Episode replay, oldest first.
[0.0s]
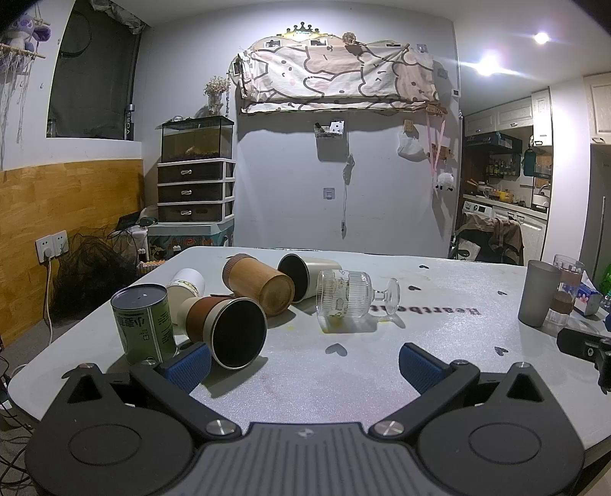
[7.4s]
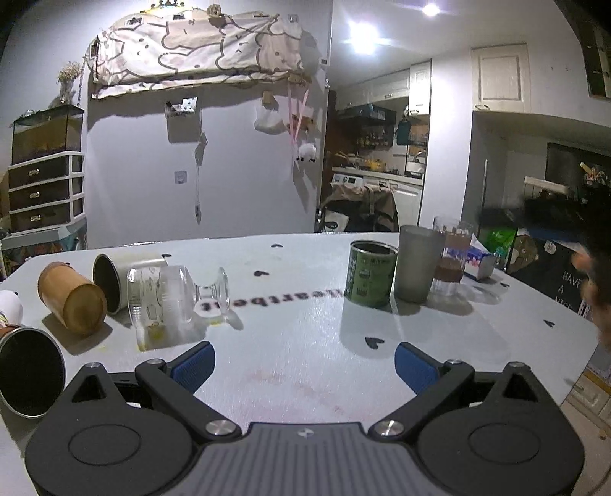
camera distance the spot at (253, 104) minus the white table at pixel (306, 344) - 76.2 cm
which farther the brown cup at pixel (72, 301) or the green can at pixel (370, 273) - the green can
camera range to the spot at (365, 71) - 221.6 cm
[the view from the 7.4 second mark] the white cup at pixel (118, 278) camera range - 30.0 cm
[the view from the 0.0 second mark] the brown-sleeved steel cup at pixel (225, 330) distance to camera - 34.5 cm
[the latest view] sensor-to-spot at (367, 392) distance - 24.9 cm
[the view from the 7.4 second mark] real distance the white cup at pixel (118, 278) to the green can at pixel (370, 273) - 33.6 cm
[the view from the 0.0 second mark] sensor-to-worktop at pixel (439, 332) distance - 39.5 cm
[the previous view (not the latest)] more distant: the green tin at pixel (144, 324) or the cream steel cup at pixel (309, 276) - the cream steel cup
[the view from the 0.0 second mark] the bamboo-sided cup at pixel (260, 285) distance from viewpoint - 40.9 cm
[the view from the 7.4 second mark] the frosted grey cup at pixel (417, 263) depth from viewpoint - 40.8 cm
